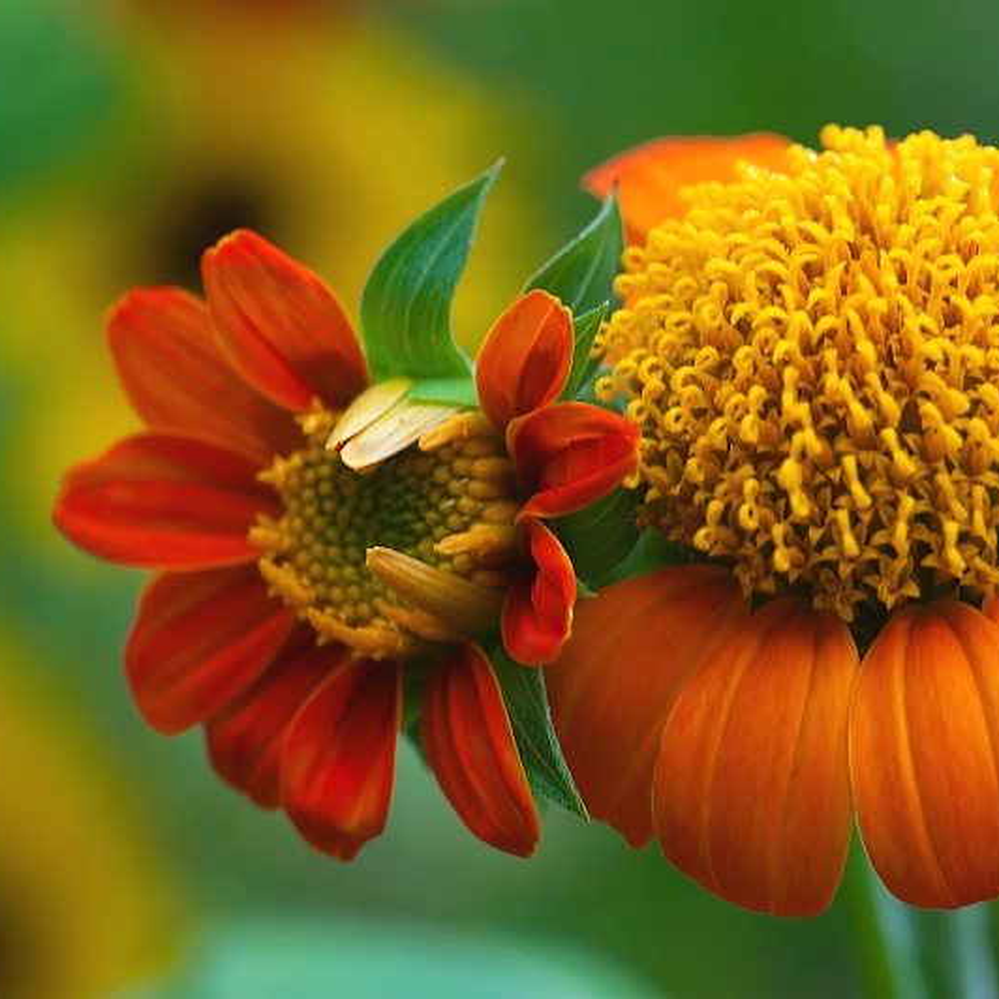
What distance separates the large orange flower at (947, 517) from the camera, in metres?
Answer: 0.122 metres.
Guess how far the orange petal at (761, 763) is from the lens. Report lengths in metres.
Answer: 0.119 metres.
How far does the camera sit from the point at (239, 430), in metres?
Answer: 0.135 metres.
